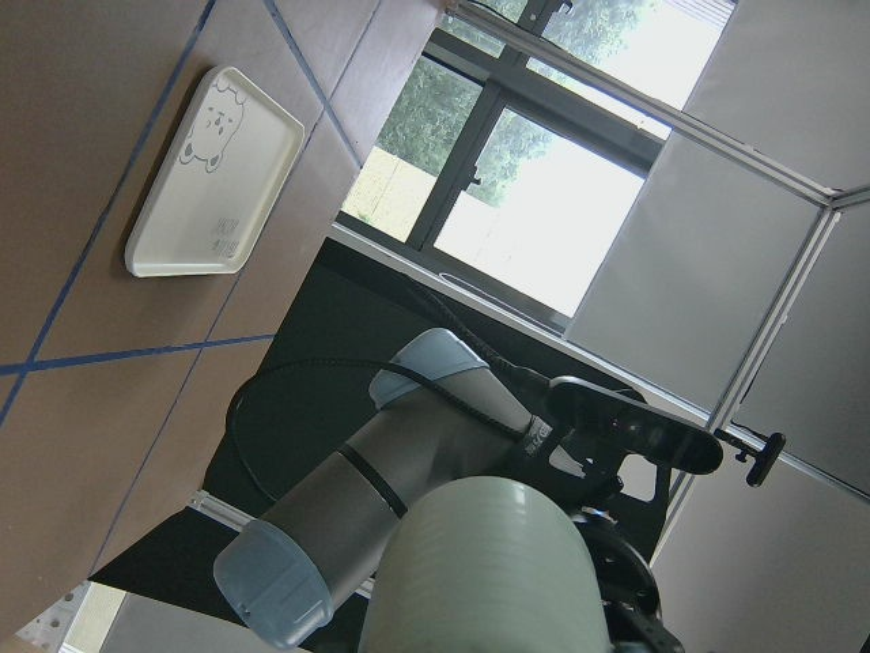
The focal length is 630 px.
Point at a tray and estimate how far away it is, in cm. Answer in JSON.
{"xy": [237, 143], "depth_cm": 70.6}
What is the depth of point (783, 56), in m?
2.124
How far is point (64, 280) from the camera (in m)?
0.528
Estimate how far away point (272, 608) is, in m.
0.387
